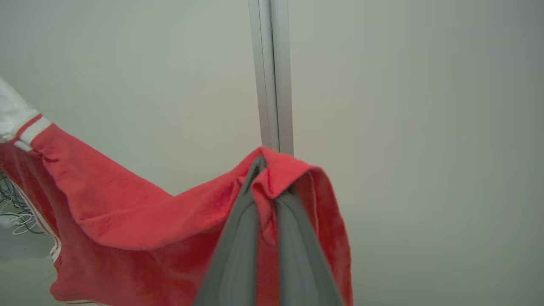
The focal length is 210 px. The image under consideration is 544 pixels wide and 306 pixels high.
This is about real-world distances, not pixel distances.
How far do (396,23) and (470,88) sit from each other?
0.530 feet

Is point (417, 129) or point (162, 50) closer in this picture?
point (417, 129)

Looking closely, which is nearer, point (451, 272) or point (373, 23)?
point (373, 23)

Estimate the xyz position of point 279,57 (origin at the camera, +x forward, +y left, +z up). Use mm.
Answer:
(390, -15, 174)

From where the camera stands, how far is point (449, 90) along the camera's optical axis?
0.337 metres

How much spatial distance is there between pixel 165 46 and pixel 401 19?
446mm

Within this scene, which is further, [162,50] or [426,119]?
[162,50]

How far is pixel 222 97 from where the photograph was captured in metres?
0.439

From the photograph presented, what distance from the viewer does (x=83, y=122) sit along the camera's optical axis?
0.553m

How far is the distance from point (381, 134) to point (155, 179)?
0.547 meters

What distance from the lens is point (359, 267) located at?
47.7 centimetres

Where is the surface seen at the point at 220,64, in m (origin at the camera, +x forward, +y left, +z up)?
(0.420, 0.103, 0.173)

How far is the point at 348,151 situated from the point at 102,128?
0.619 m

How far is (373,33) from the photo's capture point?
34.1 centimetres

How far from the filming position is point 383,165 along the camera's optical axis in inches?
15.66

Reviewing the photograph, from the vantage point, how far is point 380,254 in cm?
45.3

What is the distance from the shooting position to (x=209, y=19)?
39.9 cm
